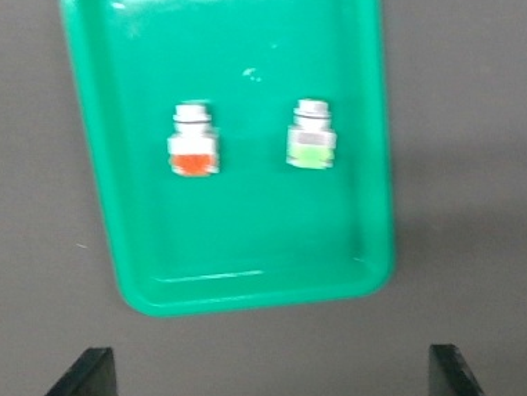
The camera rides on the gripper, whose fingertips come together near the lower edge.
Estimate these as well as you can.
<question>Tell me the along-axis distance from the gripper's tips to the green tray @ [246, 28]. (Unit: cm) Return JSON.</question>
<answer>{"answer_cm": 33.4}</answer>
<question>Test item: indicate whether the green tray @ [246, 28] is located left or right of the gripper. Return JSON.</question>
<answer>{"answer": "left"}</answer>
